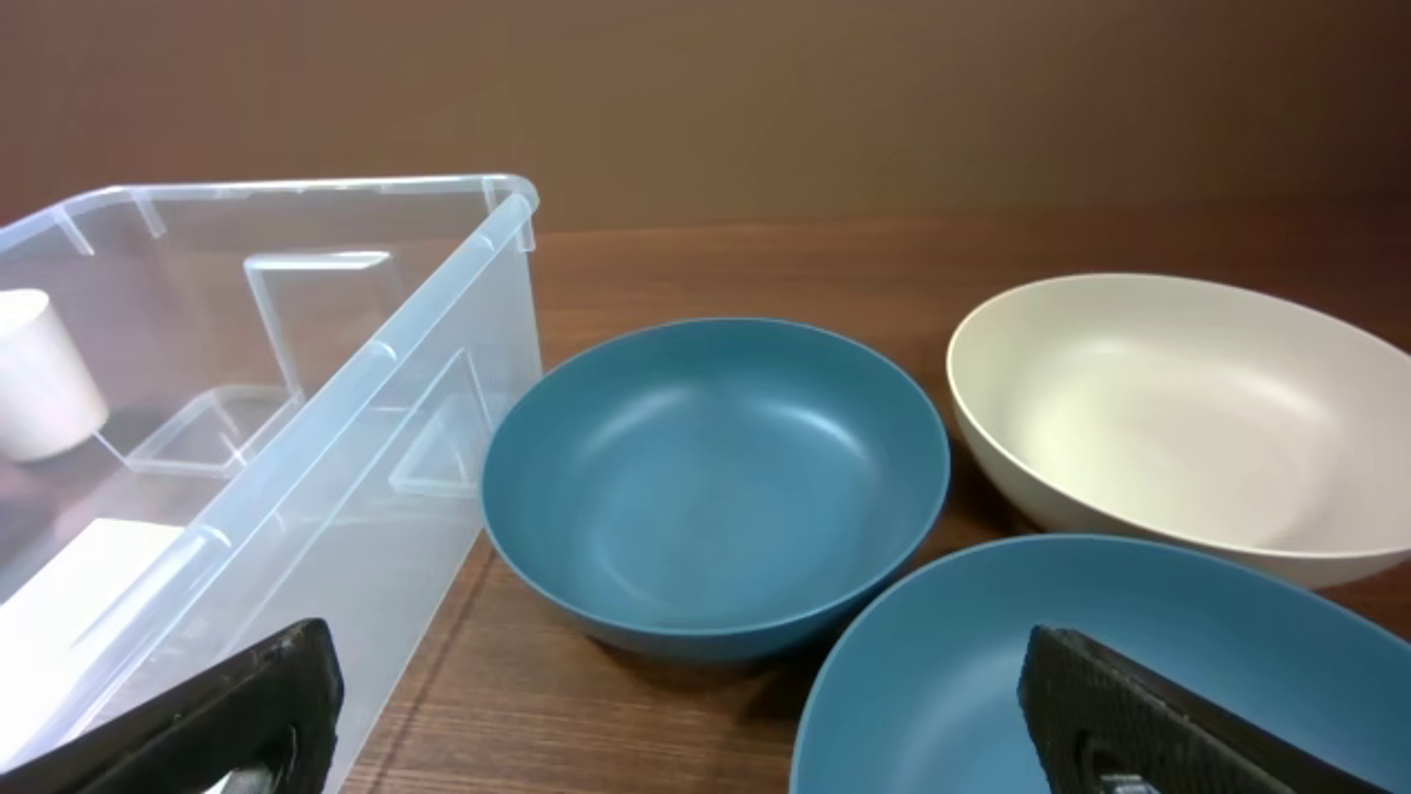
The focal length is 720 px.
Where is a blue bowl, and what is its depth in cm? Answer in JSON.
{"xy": [717, 462], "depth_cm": 36.9}
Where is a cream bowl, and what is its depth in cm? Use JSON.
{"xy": [1182, 411], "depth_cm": 36.9}
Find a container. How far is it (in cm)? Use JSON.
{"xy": [296, 316], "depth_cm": 40.7}
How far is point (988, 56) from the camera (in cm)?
52.6
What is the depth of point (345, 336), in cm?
40.9
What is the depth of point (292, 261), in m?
0.392
